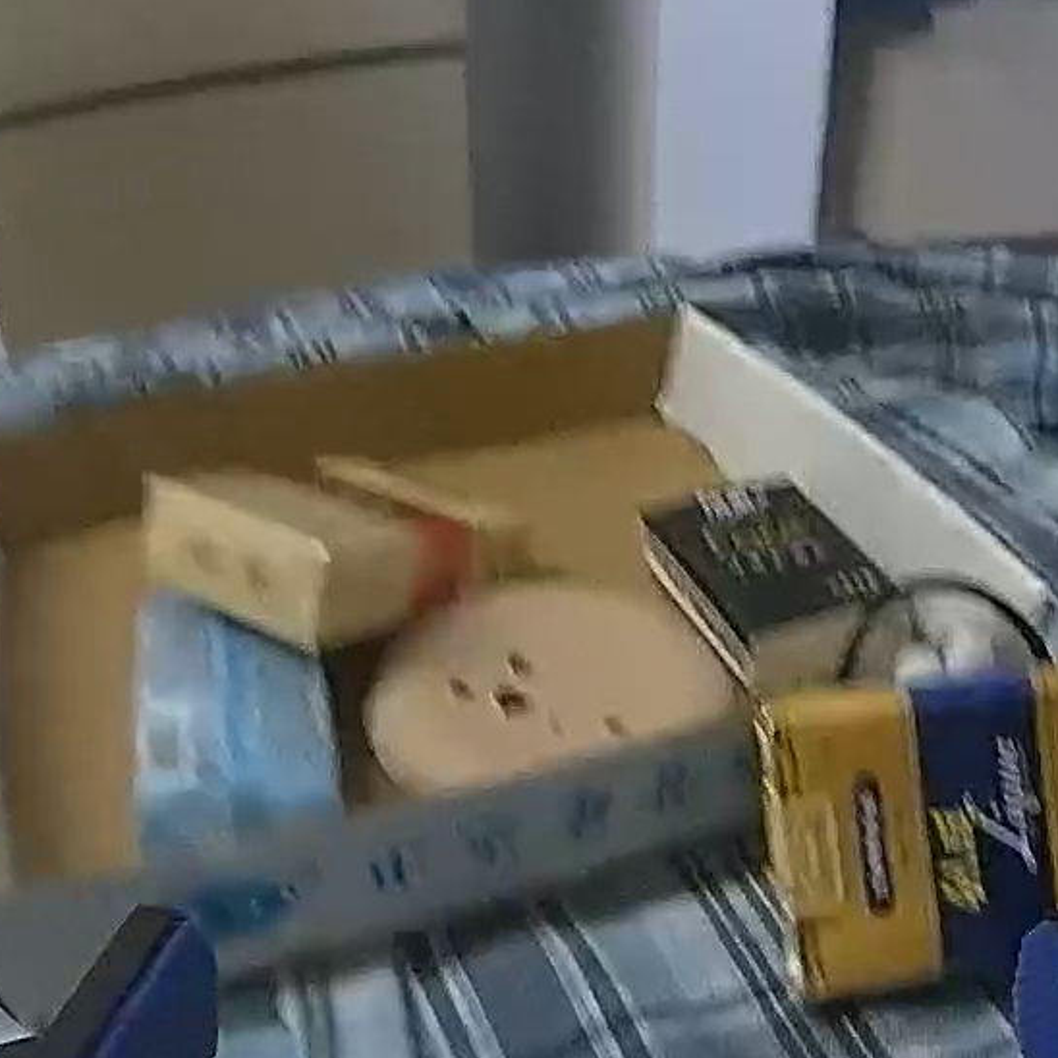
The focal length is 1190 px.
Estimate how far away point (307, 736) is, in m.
0.240
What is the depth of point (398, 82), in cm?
112.1
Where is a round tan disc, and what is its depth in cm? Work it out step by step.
Position in the image: (528, 678)
Opposite edges: (365, 722), (689, 632)
Size in the image = sqrt((689 - 365)**2 + (722 - 632)**2) = 336 px
Actual size ~ 8.0 cm
Distance = focal length * actual size / size in the image = 1190 * 8.0 / 336 = 28.3 cm
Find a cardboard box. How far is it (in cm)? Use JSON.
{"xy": [572, 435], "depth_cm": 39.7}
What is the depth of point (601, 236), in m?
1.552
